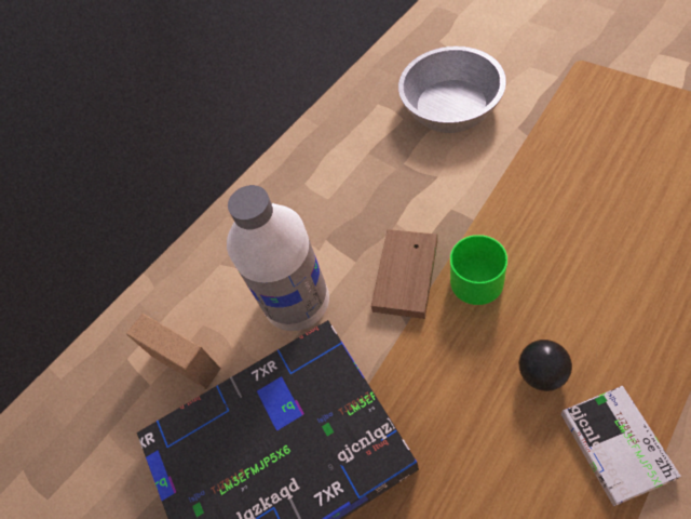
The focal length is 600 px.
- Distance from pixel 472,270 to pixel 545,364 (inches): 4.7 inches
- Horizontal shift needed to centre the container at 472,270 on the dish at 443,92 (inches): 8.6 inches
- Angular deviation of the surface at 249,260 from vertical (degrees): 31°
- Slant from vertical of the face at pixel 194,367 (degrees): 1°
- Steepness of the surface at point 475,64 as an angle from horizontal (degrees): 68°
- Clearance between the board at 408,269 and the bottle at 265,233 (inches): 1.6 inches
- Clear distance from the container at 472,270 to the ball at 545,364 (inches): 2.2 inches
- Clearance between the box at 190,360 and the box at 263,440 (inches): 0.6 inches
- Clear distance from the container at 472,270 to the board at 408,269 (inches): 0.7 inches
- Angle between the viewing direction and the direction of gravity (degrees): 32°
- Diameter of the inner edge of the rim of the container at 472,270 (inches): 1.8 inches
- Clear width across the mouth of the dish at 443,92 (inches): 3.9 inches
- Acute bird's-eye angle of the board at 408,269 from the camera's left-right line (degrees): 78°
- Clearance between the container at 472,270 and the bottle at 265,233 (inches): 4.4 inches
